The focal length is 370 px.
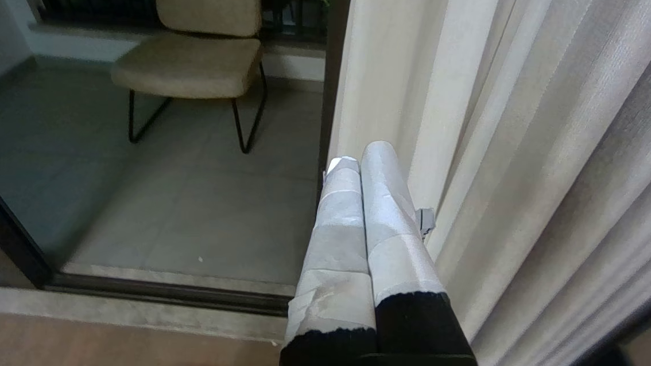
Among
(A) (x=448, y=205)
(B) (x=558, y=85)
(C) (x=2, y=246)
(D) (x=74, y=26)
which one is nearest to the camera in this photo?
(B) (x=558, y=85)

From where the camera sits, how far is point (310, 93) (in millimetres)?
2172

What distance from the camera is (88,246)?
1398 mm

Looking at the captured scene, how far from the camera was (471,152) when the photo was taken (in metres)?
0.467

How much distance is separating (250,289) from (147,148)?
949 millimetres

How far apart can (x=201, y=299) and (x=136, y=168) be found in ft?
2.602

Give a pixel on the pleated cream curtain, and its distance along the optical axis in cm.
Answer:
[535, 152], 39.1 cm

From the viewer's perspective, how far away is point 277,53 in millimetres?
2140

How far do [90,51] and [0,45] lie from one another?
1.402ft

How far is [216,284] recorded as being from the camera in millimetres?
1321

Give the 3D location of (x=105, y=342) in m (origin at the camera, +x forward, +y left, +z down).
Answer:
(1.120, 0.674, 0.490)

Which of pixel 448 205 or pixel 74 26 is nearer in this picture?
pixel 448 205

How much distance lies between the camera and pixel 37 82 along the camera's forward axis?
6.972 ft

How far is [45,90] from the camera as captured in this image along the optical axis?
2.082m

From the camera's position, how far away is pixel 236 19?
187.7 centimetres

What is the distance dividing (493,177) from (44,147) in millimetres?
2036

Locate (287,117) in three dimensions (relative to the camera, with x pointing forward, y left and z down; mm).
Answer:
(2021, 202, -353)

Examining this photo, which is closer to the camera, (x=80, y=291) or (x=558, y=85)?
(x=558, y=85)
